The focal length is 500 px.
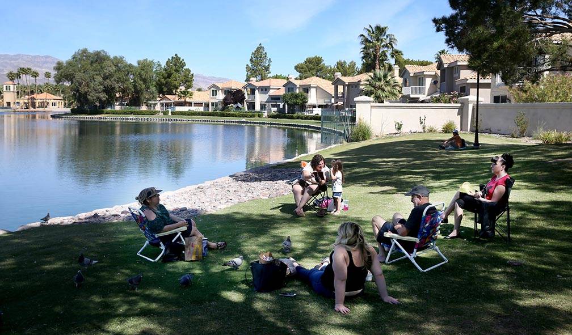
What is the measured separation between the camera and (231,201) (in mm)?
12664

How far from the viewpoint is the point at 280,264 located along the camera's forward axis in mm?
5758

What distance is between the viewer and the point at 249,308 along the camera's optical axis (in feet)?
17.2

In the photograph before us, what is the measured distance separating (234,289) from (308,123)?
64786mm

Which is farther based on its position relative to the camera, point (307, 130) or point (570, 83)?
point (307, 130)

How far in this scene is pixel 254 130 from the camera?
6344 cm

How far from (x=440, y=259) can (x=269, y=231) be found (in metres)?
3.04

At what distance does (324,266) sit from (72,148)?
3536cm

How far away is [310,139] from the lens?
153 feet

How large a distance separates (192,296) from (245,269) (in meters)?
1.08

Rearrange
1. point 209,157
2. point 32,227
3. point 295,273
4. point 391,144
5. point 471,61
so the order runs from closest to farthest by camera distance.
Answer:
point 295,273 → point 32,227 → point 471,61 → point 391,144 → point 209,157

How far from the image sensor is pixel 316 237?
800 centimetres

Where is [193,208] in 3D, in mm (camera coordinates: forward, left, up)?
(11836, 2204, -990)

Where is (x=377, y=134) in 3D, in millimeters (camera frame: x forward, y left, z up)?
(31266, -5787, 2114)

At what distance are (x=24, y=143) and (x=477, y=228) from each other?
1632 inches

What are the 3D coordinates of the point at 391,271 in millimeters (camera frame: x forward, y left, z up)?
(6273, -1341, -1323)

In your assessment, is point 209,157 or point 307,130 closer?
point 209,157

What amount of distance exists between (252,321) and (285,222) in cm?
442

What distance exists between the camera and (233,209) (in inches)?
441

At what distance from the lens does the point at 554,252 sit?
6.64 m

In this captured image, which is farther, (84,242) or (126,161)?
(126,161)

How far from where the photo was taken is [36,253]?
7.56m

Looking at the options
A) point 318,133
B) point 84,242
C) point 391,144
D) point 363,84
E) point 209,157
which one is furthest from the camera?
point 363,84
